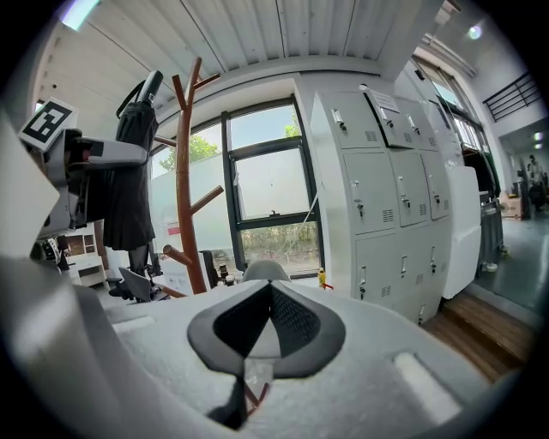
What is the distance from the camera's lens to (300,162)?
130.8 centimetres

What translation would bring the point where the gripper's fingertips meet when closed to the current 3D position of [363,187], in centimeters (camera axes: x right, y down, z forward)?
(45.9, -20.5, 46.4)

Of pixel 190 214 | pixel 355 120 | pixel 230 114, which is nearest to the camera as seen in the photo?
pixel 190 214

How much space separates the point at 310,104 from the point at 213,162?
129.2 cm

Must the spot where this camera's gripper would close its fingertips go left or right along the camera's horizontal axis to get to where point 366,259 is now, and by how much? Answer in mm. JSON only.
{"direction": "right", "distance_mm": 491}

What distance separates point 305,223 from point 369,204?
0.793 m

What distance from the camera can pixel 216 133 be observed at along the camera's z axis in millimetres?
1483

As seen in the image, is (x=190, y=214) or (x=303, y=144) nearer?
(x=190, y=214)

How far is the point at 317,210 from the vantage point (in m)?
1.257

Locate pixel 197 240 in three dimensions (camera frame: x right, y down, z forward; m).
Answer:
(-1.002, 0.304, 1.559)

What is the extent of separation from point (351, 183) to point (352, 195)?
0.061 meters

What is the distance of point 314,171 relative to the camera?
1.200 metres

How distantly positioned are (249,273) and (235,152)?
127.6 centimetres

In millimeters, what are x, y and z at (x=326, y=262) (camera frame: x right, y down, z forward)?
(519, 447, 1188)

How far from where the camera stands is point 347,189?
1.917 ft

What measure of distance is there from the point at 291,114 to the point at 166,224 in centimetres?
178.6

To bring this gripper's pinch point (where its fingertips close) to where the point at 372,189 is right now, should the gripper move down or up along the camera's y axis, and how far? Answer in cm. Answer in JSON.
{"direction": "up", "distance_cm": 19.9}

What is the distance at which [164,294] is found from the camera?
102.5 cm

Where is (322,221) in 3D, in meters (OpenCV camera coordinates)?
(0.465, 0.039, 1.179)

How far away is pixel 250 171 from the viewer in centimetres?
139.0

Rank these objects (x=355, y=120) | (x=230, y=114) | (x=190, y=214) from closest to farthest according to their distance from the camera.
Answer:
(x=190, y=214), (x=355, y=120), (x=230, y=114)

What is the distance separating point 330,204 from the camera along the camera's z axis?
85.1 centimetres

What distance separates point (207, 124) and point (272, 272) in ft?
6.603

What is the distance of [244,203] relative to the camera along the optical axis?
142.7 cm

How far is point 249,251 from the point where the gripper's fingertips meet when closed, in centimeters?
140.9

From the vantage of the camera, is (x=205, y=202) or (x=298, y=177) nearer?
(x=205, y=202)

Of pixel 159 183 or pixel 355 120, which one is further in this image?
pixel 159 183
